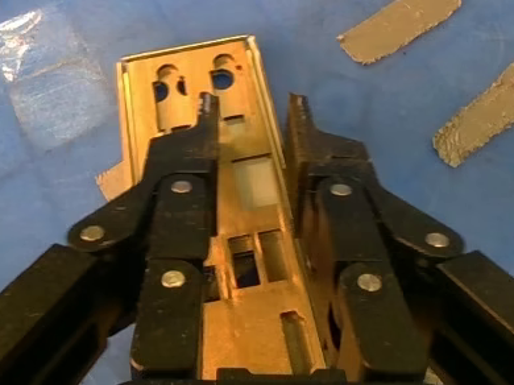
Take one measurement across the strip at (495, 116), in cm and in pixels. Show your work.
Real size: about 1.4 cm
Endpoints: (477, 96), (506, 128)
Size in the image = sqrt((506 - 477)^2 + (128 - 96)^2) = 43 px
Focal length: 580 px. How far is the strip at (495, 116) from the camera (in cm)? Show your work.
Depth = focal length * real size / size in the image = 580 * 1.4 / 43 = 18.9 cm
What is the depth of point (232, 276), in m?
0.16
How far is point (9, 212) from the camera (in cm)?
18.6
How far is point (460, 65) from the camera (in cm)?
20.0
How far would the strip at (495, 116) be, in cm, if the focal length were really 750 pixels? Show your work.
Depth = focal length * real size / size in the image = 750 * 1.4 / 43 = 24.4 cm
